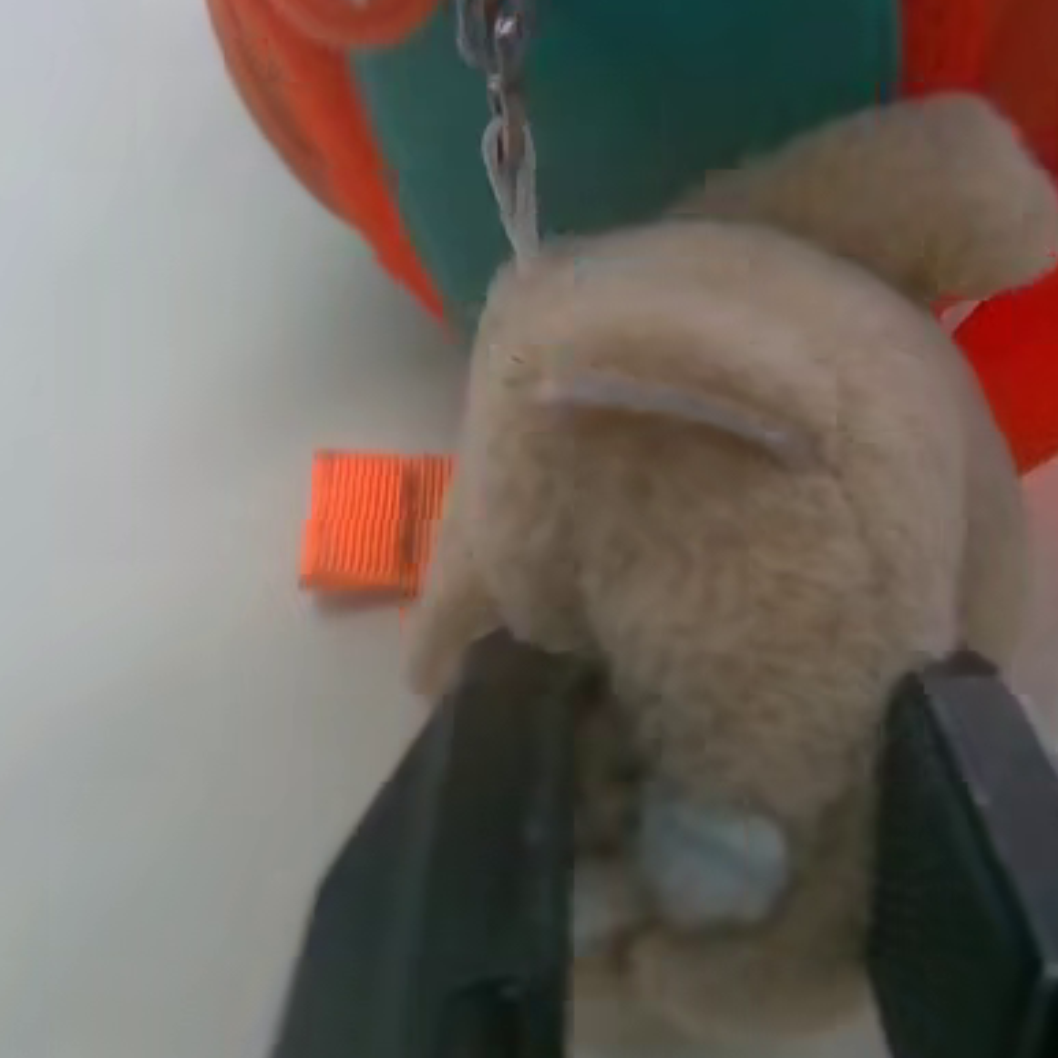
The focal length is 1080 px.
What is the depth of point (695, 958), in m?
0.083
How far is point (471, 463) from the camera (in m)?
0.083
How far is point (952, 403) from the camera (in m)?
0.086
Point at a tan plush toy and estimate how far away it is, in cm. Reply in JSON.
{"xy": [753, 523], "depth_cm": 7.6}
